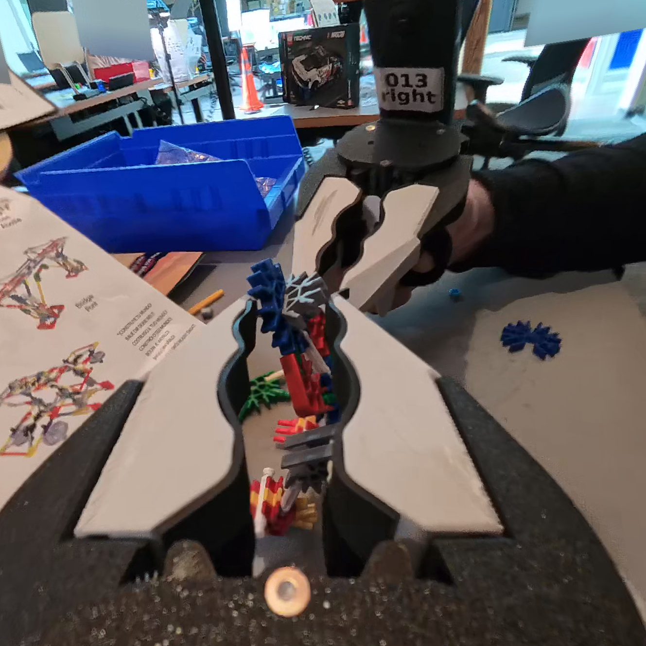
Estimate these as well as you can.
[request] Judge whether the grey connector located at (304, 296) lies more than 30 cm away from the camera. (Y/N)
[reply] N
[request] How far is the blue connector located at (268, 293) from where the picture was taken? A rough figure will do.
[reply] about 14 cm
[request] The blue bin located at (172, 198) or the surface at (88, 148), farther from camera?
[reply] the surface at (88, 148)
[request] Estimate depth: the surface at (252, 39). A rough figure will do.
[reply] about 513 cm
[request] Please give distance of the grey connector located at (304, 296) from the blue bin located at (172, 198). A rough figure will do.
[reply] about 34 cm
